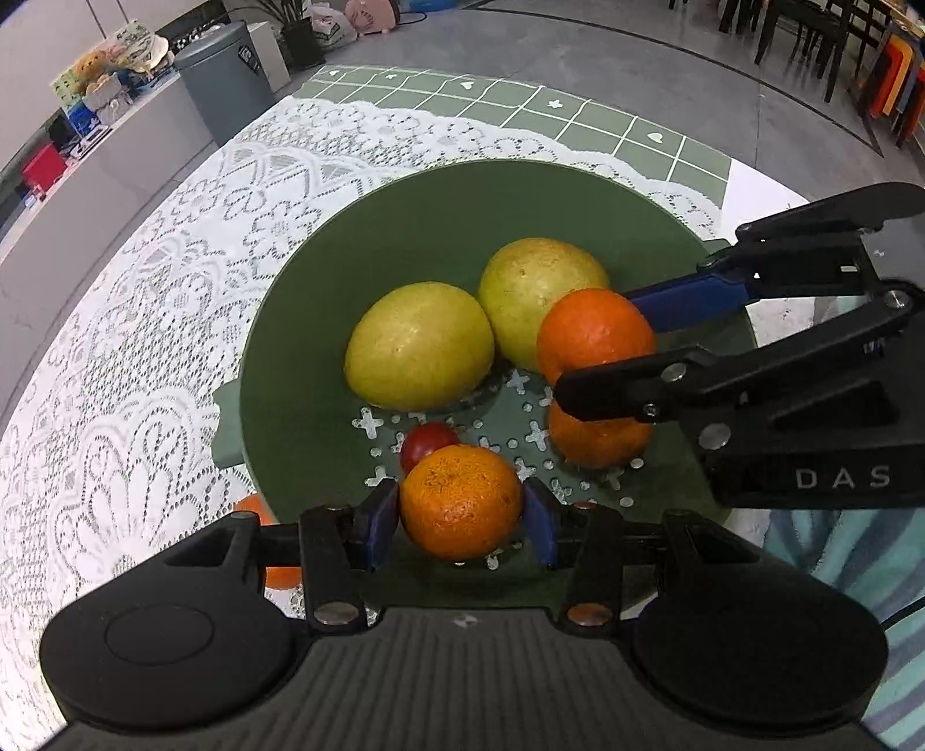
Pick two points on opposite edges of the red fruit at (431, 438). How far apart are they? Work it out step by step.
True size ≈ 2.7 cm
Edges: (399, 457), (451, 427)
Size in pixels = √((451 − 399)² + (457 − 427)²) = 60 px
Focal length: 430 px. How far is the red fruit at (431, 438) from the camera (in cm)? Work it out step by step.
Depth = focal length × true size ÷ size in pixels = 430 × 2.7 ÷ 60 = 19.4 cm
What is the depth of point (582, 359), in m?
0.136
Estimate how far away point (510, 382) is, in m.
0.226
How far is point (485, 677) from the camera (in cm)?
4.6
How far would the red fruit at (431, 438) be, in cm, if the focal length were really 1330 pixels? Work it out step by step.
Depth = focal length × true size ÷ size in pixels = 1330 × 2.7 ÷ 60 = 59.9 cm
